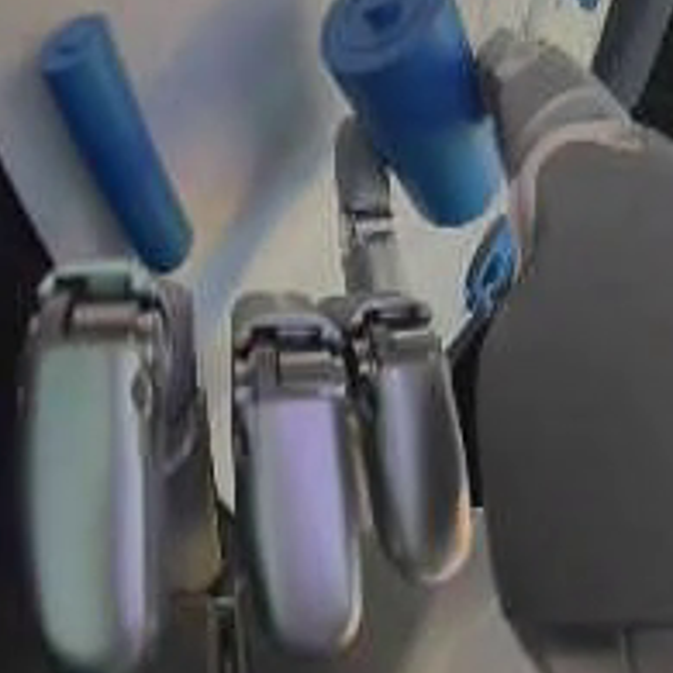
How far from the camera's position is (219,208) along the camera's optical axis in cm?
13.7

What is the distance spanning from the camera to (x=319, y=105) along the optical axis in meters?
0.142

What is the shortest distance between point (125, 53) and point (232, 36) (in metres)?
0.028

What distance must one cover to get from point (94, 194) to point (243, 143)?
44 millimetres

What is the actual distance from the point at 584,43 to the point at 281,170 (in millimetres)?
264

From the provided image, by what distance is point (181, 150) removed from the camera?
0.384ft

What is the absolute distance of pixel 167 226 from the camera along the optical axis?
104 millimetres

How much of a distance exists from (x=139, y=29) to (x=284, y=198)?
2.78 inches

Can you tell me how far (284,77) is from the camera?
12.7cm

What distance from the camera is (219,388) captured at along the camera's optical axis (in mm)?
177

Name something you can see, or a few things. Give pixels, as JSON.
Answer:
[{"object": "short blue cylinder", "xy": [415, 94]}]

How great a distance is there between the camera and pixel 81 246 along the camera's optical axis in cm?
11.1

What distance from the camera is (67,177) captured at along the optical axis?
99 millimetres

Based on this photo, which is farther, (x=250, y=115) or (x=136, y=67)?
(x=250, y=115)

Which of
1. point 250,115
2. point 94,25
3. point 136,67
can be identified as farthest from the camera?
point 250,115

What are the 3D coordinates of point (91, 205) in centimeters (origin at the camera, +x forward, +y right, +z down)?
(10.7, -6.1, -2.3)

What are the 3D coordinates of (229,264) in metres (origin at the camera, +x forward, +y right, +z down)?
(0.152, -0.035, -0.018)
